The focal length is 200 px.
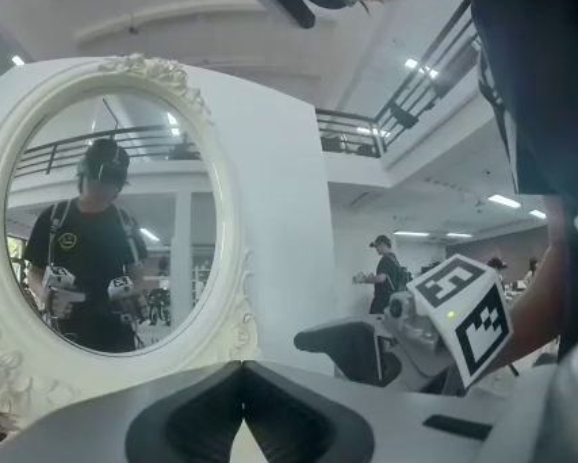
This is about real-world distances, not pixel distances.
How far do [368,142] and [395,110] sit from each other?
80.2 cm

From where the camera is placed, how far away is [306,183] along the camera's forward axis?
99.1 centimetres

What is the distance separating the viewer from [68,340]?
164 millimetres

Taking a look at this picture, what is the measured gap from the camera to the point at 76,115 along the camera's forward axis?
9.24 inches

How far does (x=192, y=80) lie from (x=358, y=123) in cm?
379.5

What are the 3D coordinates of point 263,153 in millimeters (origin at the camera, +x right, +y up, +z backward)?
(-108, 364, -940)

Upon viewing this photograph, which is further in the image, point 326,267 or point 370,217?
point 370,217

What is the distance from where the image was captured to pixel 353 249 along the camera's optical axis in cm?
414.1

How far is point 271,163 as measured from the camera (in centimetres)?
94.3

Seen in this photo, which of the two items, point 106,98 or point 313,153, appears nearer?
point 106,98

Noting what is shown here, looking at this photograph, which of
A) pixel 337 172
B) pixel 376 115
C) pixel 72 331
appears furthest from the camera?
pixel 376 115

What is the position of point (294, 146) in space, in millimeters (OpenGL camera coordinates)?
(37, 421, -1023)

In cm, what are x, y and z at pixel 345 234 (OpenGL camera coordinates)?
(112.7, -5.5, -416.2)

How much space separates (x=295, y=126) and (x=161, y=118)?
792 millimetres

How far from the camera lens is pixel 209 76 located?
3.263 ft

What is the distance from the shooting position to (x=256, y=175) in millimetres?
894

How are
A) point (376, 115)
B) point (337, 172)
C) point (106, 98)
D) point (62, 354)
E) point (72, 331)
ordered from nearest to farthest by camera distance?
point (62, 354) → point (72, 331) → point (106, 98) → point (337, 172) → point (376, 115)

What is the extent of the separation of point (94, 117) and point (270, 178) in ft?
2.319

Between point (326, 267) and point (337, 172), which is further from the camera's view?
point (337, 172)

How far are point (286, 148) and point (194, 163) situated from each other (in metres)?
0.610

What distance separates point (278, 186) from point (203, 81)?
2.455ft

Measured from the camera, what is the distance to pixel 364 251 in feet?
13.819

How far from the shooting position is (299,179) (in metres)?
0.981
